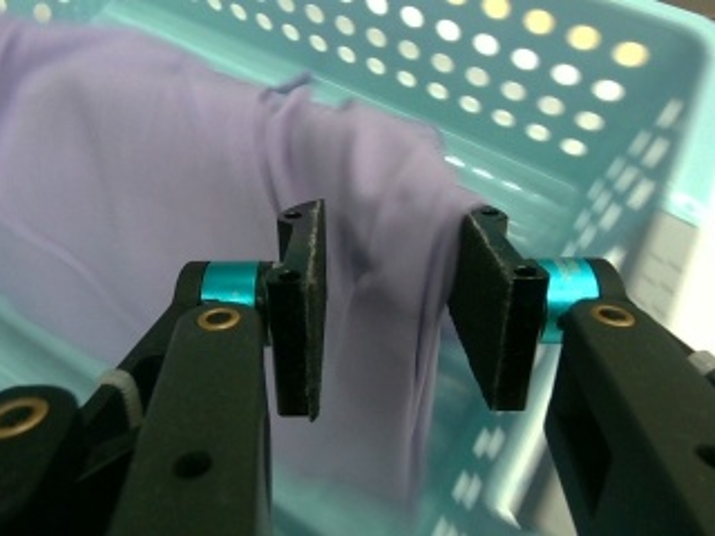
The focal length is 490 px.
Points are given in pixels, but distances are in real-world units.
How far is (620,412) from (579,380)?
1.4cm

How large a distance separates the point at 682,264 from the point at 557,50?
0.295 ft

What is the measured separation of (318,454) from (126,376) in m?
0.110

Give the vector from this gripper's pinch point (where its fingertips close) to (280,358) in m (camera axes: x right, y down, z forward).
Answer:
(-0.020, 0.009, -0.031)

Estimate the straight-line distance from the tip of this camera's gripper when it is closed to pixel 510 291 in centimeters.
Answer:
3.6

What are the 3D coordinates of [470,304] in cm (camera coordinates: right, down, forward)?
(2.3, 0.8, 10.0)

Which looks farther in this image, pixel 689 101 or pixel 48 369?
pixel 48 369

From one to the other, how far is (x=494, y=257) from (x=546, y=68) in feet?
0.381

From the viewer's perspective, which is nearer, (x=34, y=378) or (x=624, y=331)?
(x=624, y=331)

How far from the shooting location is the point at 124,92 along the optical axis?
150 millimetres

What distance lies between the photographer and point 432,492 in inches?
6.61

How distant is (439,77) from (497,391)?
0.150 m

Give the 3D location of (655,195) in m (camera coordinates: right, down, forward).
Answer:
(0.077, -0.019, 0.126)

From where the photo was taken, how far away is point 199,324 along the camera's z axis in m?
0.070

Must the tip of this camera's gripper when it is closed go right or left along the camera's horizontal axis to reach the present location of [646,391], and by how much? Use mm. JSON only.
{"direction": "right", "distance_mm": 29}

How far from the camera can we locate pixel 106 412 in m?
0.061

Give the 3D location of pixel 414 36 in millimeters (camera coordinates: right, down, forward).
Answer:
(22, -90, 189)

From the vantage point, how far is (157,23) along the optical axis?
0.260 metres

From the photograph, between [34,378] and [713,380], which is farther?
[34,378]

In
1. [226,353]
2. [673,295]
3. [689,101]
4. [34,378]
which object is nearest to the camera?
[226,353]

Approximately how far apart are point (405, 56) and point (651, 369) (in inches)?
6.71

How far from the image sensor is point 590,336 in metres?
0.071

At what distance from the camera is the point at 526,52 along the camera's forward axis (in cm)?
17.1

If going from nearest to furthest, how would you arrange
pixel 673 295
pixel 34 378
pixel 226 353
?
pixel 226 353 < pixel 673 295 < pixel 34 378

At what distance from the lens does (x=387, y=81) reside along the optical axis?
217mm

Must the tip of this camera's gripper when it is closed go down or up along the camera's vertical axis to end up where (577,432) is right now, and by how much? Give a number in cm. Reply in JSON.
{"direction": "down", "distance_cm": 1.9}

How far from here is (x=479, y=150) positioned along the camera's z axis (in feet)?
0.714
